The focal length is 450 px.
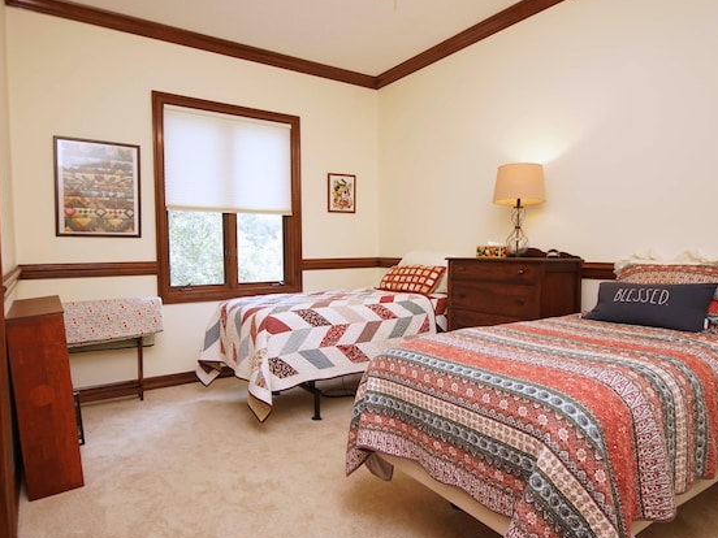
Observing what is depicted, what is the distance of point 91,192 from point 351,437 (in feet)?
9.25

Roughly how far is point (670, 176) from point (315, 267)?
9.68ft

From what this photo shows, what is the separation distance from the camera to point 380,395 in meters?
1.73

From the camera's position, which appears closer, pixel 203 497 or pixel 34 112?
pixel 203 497

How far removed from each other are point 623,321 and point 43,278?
3.71 m

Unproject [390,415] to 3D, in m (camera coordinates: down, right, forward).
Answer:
(0.56, 0.12, 1.69)

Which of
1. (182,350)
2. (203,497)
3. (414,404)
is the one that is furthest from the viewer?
(182,350)

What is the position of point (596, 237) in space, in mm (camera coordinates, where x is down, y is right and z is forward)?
(-210, 1563, 2965)

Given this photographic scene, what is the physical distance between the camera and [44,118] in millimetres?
3167

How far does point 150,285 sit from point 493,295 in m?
2.67

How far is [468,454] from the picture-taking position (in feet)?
4.54

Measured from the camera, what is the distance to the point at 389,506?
1.94m

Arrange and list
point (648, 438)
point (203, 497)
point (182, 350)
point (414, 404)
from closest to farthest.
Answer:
point (648, 438) < point (414, 404) < point (203, 497) < point (182, 350)

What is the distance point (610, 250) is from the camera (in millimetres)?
2882

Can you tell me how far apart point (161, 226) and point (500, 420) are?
10.4 feet

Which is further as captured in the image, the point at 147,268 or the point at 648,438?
the point at 147,268

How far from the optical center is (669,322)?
2040 millimetres

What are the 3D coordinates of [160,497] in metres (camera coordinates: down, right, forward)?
(1.04, -0.91, 2.02)

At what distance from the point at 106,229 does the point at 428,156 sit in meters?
2.86

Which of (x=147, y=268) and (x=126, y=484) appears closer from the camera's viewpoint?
(x=126, y=484)

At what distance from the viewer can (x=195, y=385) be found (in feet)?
12.2

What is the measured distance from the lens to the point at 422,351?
1.69m

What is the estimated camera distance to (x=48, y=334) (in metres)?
2.03
